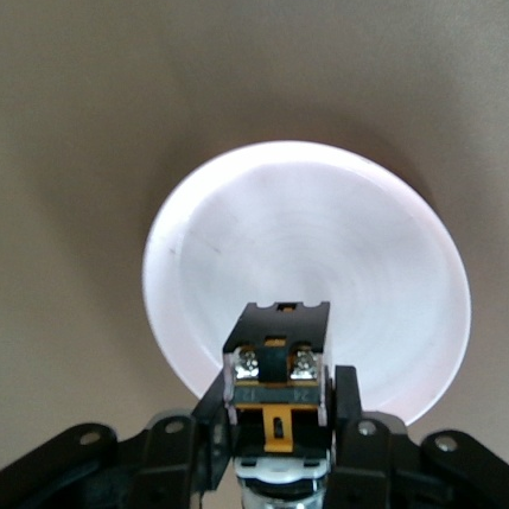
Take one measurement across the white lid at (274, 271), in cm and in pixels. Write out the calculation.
True size ≈ 18.2 cm
Opposite edges: (144, 255), (469, 297)
Apparent size = √((469 - 144)² + (297 - 255)²) = 328 px
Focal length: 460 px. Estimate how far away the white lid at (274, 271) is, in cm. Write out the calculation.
Distance = focal length · true size / apparent size = 460 · 18.2 / 328 = 25.5 cm
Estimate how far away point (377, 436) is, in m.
0.113
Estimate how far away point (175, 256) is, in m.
0.274
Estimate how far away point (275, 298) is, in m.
0.273
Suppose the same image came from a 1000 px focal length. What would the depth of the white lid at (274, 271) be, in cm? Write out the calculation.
Distance = focal length · true size / apparent size = 1000 · 18.2 / 328 = 55.5 cm
